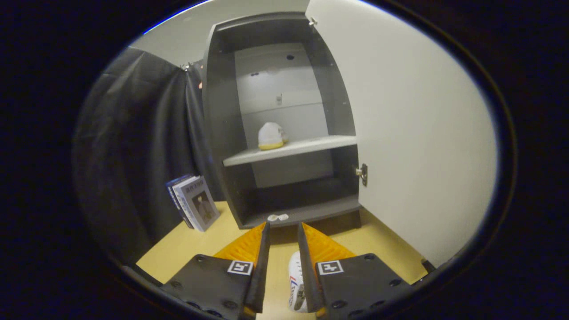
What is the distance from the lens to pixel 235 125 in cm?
45.7

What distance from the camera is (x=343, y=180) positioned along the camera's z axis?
0.518 m

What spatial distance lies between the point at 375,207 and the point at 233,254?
31.8 centimetres

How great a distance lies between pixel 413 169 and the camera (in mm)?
166

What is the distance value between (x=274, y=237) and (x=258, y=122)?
0.505 meters

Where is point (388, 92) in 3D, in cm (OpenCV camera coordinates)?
(16.9, -14.3, 17.2)

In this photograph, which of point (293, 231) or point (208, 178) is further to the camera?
point (208, 178)

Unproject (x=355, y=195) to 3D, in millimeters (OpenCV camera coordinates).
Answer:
(210, 105, 410)

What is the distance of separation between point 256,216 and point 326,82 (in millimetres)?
562

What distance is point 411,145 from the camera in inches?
6.31

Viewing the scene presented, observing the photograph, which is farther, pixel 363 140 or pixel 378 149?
pixel 363 140

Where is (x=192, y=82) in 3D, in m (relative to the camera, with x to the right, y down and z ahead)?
(-0.682, -0.682, 0.692)

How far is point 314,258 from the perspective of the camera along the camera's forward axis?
0.254 feet

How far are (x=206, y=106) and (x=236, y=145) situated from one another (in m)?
0.195

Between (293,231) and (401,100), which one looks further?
(293,231)

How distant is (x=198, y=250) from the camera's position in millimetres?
375

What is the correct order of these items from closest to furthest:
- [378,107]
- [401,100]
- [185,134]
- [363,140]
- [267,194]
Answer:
[401,100] → [378,107] → [363,140] → [267,194] → [185,134]

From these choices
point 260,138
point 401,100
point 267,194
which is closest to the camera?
point 401,100

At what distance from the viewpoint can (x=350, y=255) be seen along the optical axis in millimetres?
76

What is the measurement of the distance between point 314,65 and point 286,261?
32.25 inches

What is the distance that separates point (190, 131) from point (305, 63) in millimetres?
810

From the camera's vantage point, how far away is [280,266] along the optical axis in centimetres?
30.9

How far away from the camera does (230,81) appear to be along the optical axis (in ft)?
1.439
